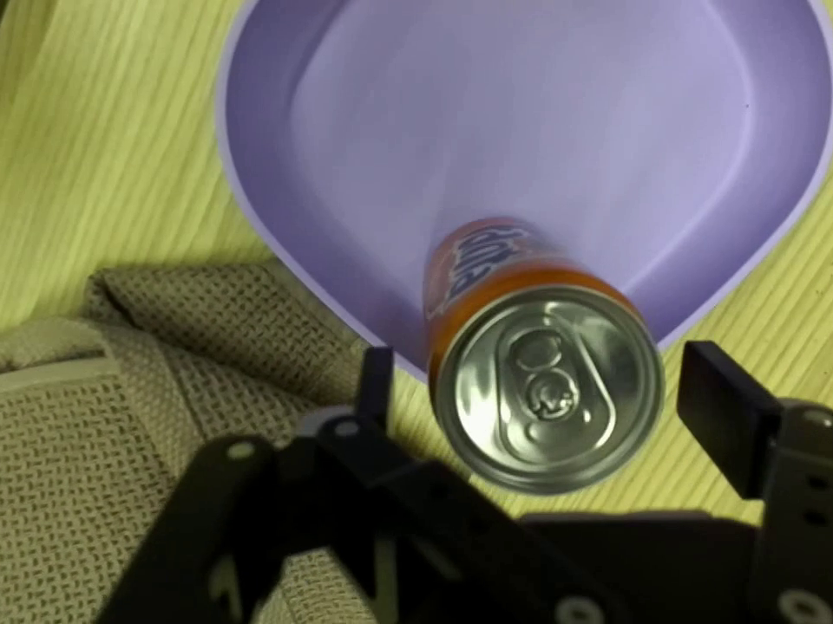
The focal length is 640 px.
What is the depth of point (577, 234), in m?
0.252
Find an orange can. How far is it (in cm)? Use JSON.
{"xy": [547, 365], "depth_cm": 15.7}
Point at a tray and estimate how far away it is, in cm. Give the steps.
Location: (528, 105)
Edges: (233, 189), (816, 189)
Apparent span = 816 - 233 = 583 px
Real span ≈ 20.1 cm
Depth = focal length * real span / apparent span = 640 * 20.1 / 583 = 22.1 cm
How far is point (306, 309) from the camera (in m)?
0.247
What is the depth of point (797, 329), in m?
0.264
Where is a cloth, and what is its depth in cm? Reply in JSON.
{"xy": [33, 467], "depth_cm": 24.6}
